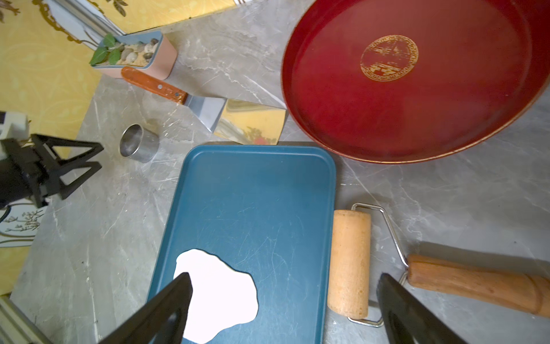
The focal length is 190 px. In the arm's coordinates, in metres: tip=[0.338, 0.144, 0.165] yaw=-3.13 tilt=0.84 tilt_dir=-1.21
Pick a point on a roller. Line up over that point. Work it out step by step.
Roller: pixel (346, 285)
Where the gripper would land: (327, 259)
Gap right in the image ~ 0.022 m
Gap up in the image ~ -0.019 m
Image right, in the arm's axes = (cos(yaw), sin(yaw)) = (cos(-3.13), sin(-3.13)) = (-1.000, -0.012)
Image up, in the arm's axes = (-sin(yaw), cos(yaw)) = (0.012, -1.000)
Move = gap right * image right + gap up * image up = 0.022 * (-1.000, -0.012) + (-0.019) * (0.012, -1.000) = (-0.022, 0.019) m
New position = tip + move = (0.338, 0.144) + (-0.022, 0.019) = (0.316, 0.163) m
Length of the move = sqrt((-0.022)**2 + 0.019**2) = 0.029 m
Already lined up (within 0.02 m)? 0.029 >= 0.02, so no
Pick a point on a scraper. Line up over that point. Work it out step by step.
Scraper: pixel (245, 122)
Where the gripper would land: (327, 259)
Gap right in the image ~ -0.128 m
Gap up in the image ~ 0.202 m
Image right, in the arm's axes = (cos(yaw), sin(yaw)) = (cos(-3.13), sin(-3.13)) = (-1.000, -0.012)
Image up, in the arm's axes = (-sin(yaw), cos(yaw)) = (0.012, -1.000)
Move = gap right * image right + gap up * image up = -0.128 * (-1.000, -0.012) + 0.202 * (0.012, -1.000) = (0.130, -0.200) m
New position = tip + move = (0.338, 0.144) + (0.130, -0.200) = (0.468, -0.056) m
Length of the move = sqrt(0.130**2 + (-0.200)**2) = 0.239 m
Already lined up (within 0.02 m)? 0.239 >= 0.02, so no
